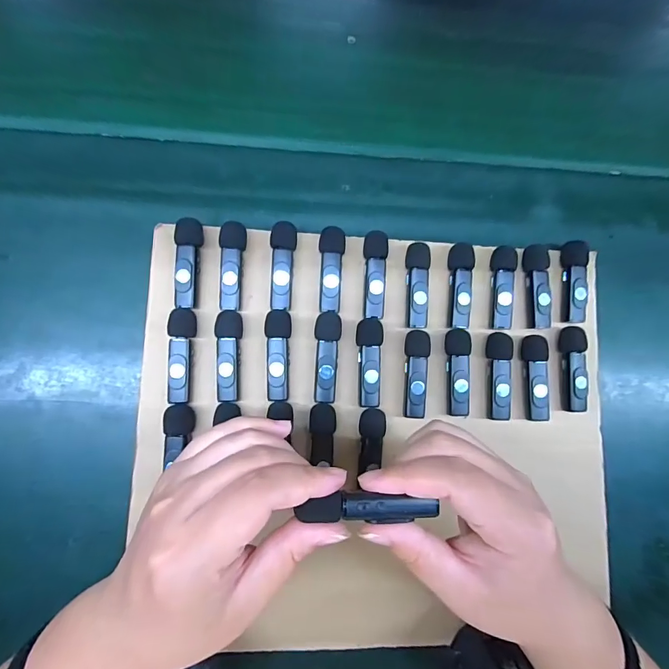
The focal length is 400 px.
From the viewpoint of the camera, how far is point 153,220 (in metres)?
0.294

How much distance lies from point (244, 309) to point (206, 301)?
0.029 meters

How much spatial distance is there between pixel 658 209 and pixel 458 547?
34.4cm

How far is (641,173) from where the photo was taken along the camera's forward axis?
1.194 ft

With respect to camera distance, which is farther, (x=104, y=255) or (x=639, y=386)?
(x=639, y=386)

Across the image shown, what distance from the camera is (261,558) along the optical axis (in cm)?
17.8

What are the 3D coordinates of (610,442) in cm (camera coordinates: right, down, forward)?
(21.9, 8.5, 31.5)

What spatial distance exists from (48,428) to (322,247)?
23.7cm

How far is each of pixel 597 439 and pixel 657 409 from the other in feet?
0.208

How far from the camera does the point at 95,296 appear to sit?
0.961ft

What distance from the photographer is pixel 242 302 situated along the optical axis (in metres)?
0.299

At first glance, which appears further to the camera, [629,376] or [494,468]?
[629,376]

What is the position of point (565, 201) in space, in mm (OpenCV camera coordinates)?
(197, -114, 340)

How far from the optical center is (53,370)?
28.8 centimetres

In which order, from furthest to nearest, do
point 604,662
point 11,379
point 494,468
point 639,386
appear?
point 639,386 → point 11,379 → point 604,662 → point 494,468

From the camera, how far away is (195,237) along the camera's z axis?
287 millimetres

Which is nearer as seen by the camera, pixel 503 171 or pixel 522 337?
pixel 522 337

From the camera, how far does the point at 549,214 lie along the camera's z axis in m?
0.333

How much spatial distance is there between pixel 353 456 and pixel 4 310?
0.905 feet

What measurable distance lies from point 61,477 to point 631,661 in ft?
1.233

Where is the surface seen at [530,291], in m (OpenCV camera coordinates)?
(0.154, -0.034, 0.313)

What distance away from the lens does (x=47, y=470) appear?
0.934ft

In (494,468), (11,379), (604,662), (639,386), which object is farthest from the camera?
(639,386)
